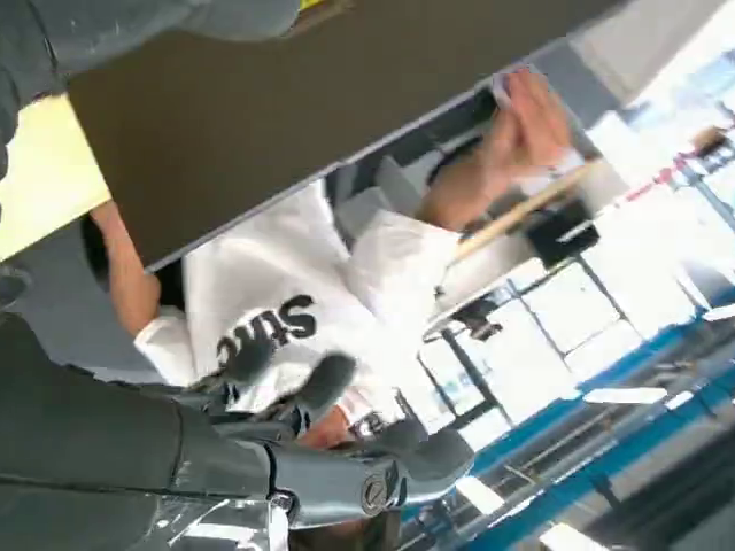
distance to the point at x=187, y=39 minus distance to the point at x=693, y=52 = -19 cm.
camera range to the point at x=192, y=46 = 36 cm.
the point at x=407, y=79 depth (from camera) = 33 cm.
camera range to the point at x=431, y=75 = 33 cm.
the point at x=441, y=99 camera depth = 32 cm.
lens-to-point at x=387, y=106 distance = 32 cm.
